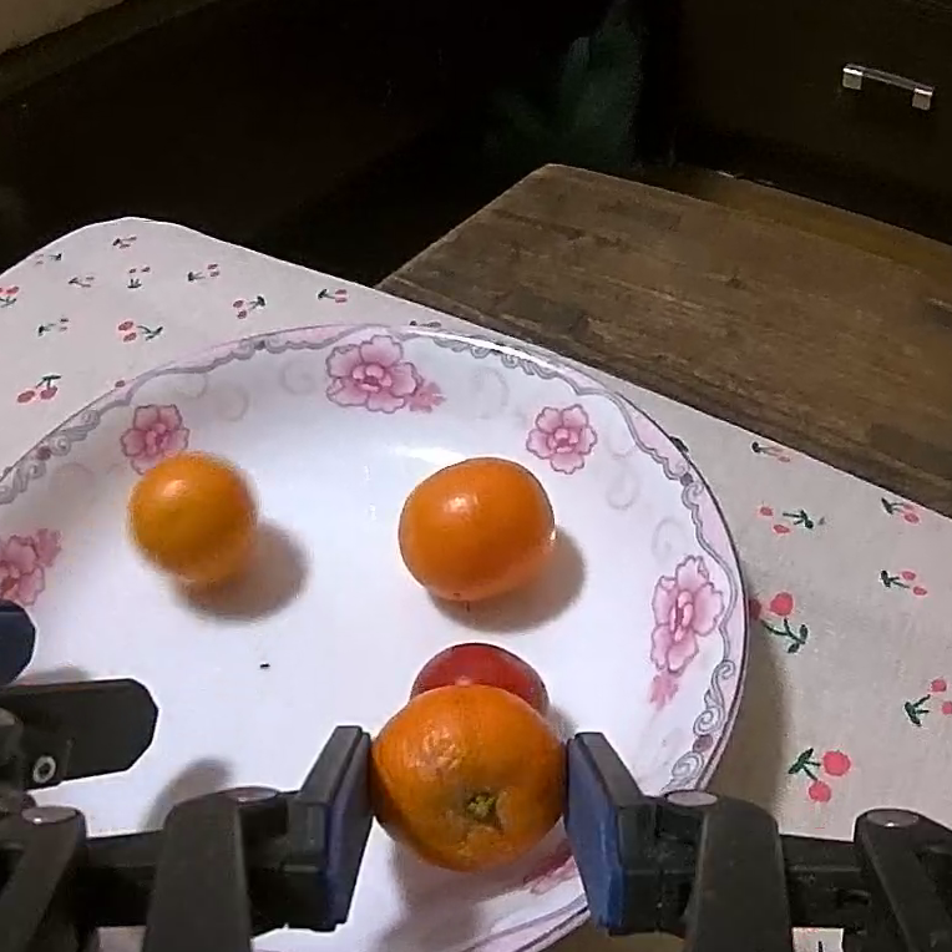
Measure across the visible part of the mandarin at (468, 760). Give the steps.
Real span ≈ 2.9 cm
Endpoints: (468, 684), (468, 872)
Apparent span = 872 - 684 = 188 px
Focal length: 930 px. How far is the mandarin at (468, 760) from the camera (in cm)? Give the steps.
Depth = focal length * real span / apparent span = 930 * 2.9 / 188 = 14.3 cm
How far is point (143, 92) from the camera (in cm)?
43.4
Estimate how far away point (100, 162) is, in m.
0.43
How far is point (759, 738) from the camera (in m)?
0.20
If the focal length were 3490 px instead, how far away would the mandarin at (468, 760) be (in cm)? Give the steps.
Depth = focal length * real span / apparent span = 3490 * 2.9 / 188 = 53.8 cm
